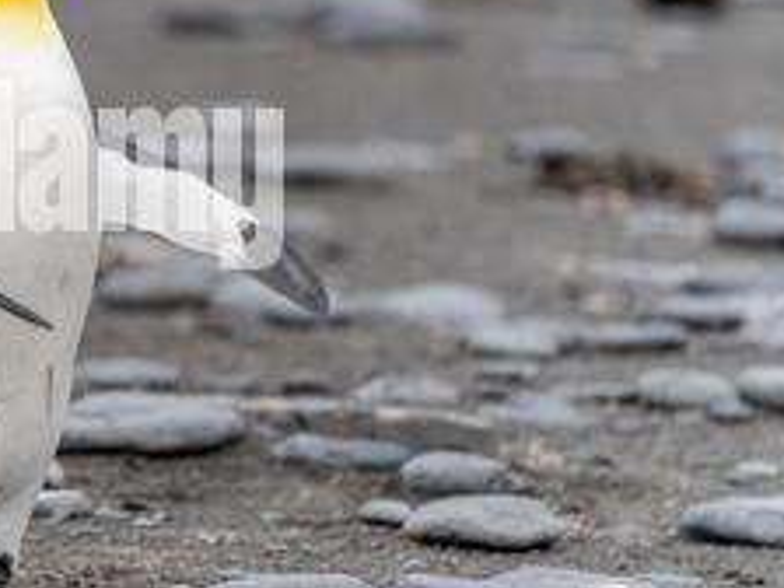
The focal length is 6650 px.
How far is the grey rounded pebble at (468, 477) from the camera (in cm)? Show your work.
Opposite edges: (398, 481), (517, 473)
Real size ≈ 17.4 cm
Size in pixels = √((517 - 398)² + (481 - 473)²) = 119 px
Distance from the camera = focal length · real size / size in pixels = 6650 · 17.4 / 119 = 972.4 cm
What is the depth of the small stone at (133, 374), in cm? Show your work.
Opposite edges: (74, 377), (178, 370)
Real size ≈ 18.4 cm
Size in pixels = √((178 - 74)² + (377 - 370)²) = 104 px
Distance from the camera = focal length · real size / size in pixels = 6650 · 18.4 / 104 = 1176.5 cm
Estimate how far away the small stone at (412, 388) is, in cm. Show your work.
Opposite edges: (350, 392), (462, 394)
Real size ≈ 19.1 cm
Size in pixels = √((462 - 350)² + (394 - 392)²) = 112 px
Distance from the camera = focal length · real size / size in pixels = 6650 · 19.1 / 112 = 1134.1 cm
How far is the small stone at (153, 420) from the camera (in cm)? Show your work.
Opposite edges: (66, 420), (247, 429)
Real size ≈ 27.9 cm
Size in pixels = √((247 - 66)² + (429 - 420)²) = 181 px
Distance from the camera = focal length · real size / size in pixels = 6650 · 27.9 / 181 = 1025.1 cm
